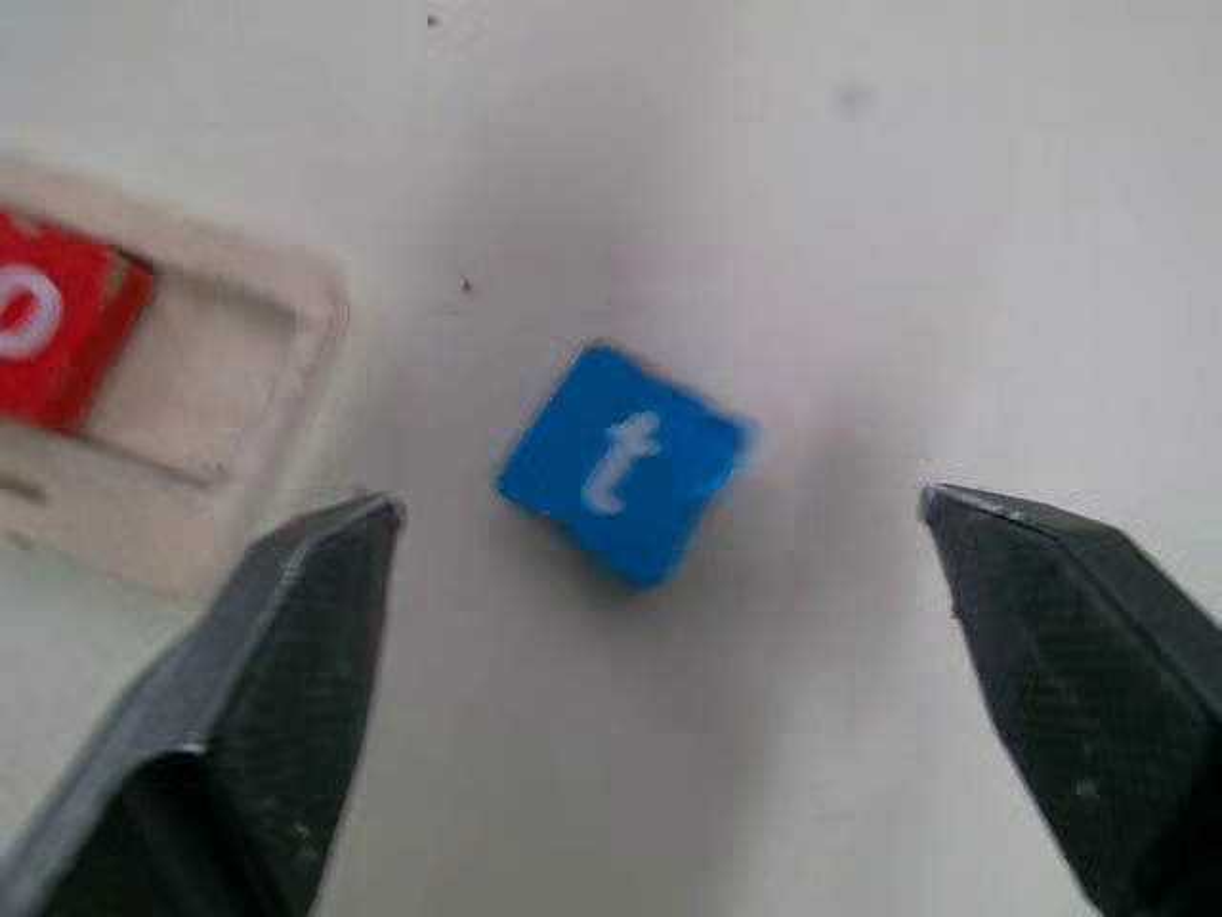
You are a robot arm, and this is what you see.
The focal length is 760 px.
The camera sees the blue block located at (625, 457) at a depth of 11.7 cm.
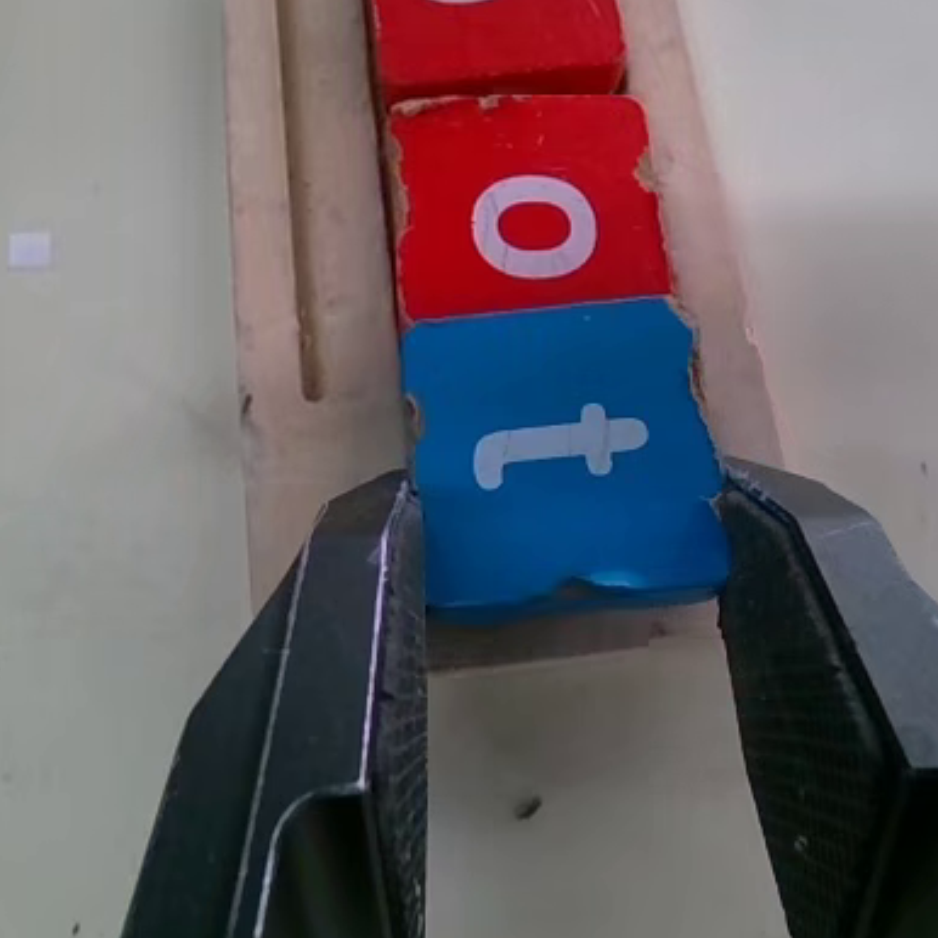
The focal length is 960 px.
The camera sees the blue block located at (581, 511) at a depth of 9.4 cm.
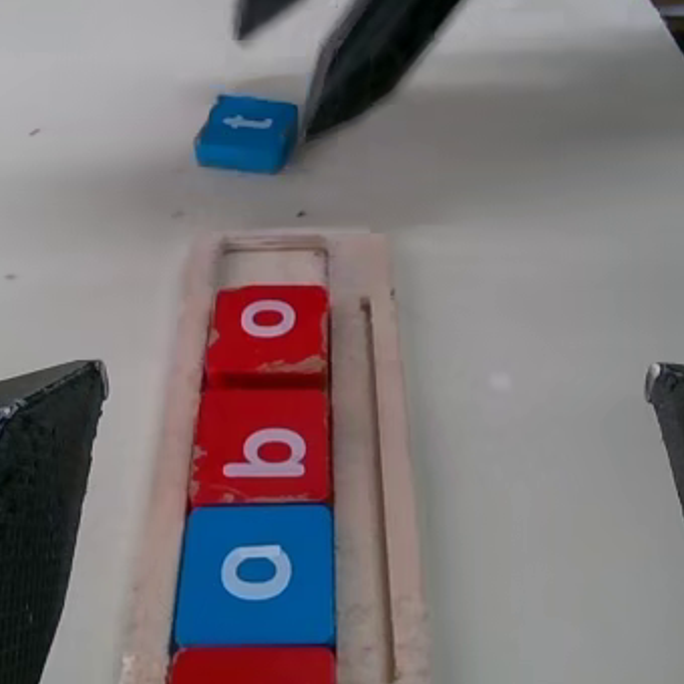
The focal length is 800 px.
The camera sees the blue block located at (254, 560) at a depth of 16.1 cm.
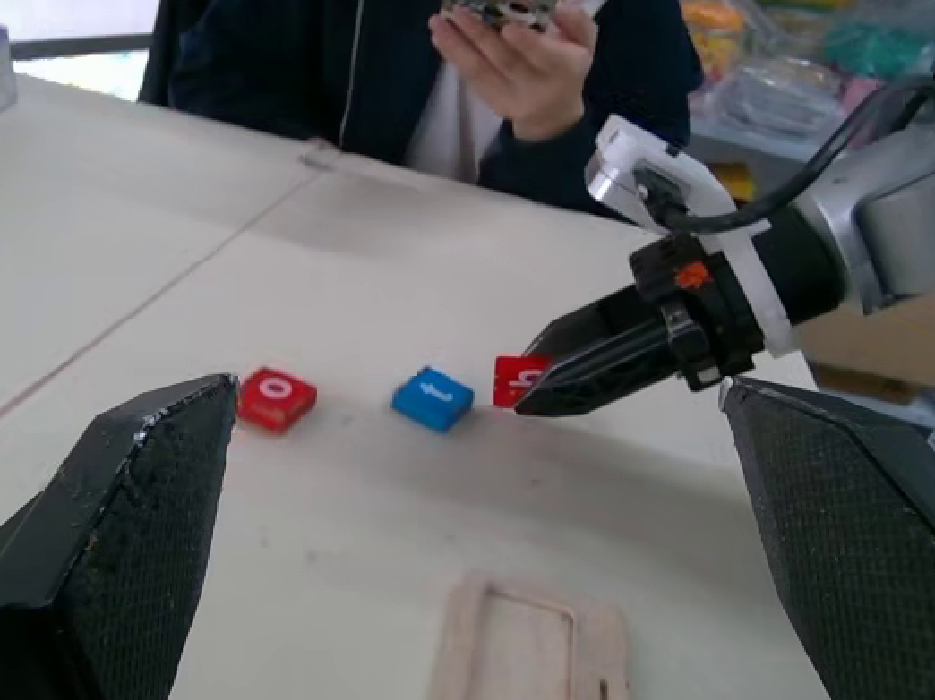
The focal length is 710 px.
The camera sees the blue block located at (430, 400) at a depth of 32.9 cm.
